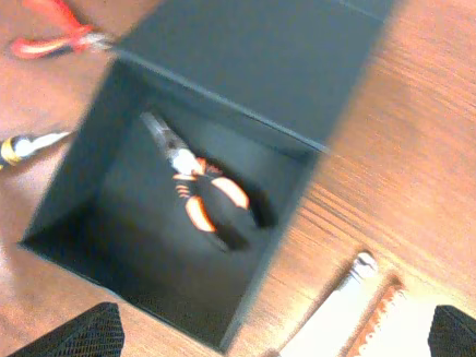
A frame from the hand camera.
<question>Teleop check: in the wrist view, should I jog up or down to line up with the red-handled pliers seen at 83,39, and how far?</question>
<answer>Approximately 6.4 centimetres up.</answer>
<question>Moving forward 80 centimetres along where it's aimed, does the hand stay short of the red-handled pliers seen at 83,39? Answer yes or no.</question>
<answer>no</answer>
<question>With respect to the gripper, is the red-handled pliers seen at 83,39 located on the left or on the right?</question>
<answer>My answer: left.</answer>
